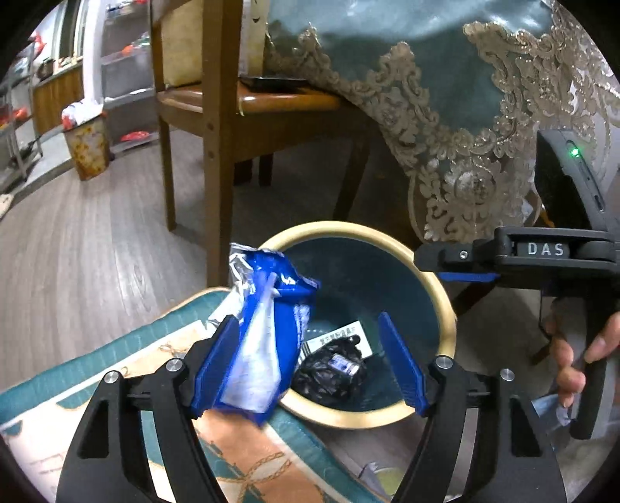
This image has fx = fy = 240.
Find the distance between the crumpled black bag seen at column 333, row 372 and the camera.

around 0.374 m

How far is the teal-and-orange patterned fabric seen at column 240, row 445 from where the picture was taken?

around 0.156 m

Estimate the distance between the camera and the wooden chair seen at column 217, row 128.

around 0.228 m

How far is the wooden chair seen at column 217, row 128 located from the point at column 452, row 149?

around 0.276 m

How far would I have to move to get from the teal-and-orange patterned fabric seen at column 240, row 445 to the crumpled black bag seen at column 333, row 372 in a straight line?

around 0.243 m

does the point at column 452, row 149 exceed 0.4 m in distance from the camera

no

What's the distance from my viewpoint to the point at column 304, row 425?

around 0.184 m

